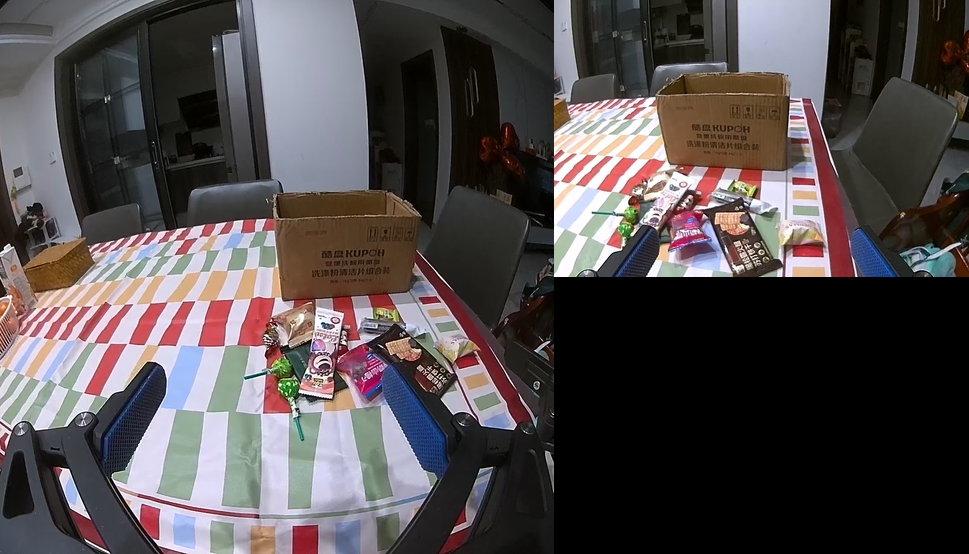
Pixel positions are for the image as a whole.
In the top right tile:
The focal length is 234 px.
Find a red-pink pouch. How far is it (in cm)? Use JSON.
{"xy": [688, 229], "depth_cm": 27.7}
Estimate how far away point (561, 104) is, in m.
0.66
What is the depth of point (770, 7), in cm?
125.0
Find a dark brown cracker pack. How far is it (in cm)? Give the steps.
Position in the image: (745, 239)
Opposite edges: (720, 248), (759, 231)
Size in pixels = √((759 - 720)² + (248 - 231)²) = 43 px
Physical size ≈ 5.3 cm
Depth = focal length · physical size / size in pixels = 234 · 5.3 / 43 = 28.8 cm
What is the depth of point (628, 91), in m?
1.82
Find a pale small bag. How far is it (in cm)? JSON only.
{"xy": [799, 231], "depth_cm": 27.9}
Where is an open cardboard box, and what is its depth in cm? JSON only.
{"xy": [725, 131], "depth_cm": 39.3}
